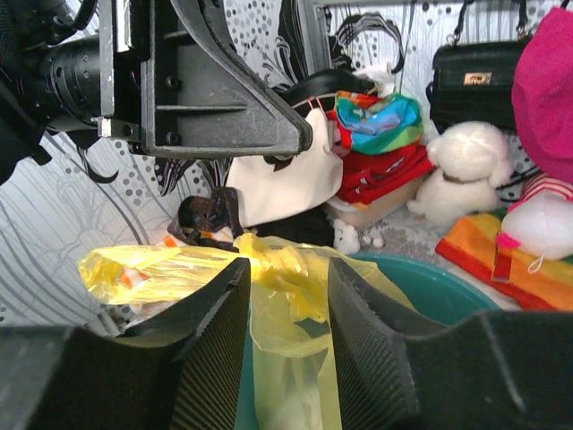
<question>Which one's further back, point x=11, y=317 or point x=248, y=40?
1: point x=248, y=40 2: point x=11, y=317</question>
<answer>1</answer>
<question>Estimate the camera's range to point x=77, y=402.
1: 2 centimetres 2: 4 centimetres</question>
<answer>2</answer>
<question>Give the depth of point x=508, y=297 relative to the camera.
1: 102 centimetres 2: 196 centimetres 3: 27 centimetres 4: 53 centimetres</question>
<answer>4</answer>
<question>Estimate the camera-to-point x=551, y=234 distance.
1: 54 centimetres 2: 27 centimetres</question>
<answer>1</answer>
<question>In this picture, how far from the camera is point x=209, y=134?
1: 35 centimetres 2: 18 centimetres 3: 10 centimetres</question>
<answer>2</answer>
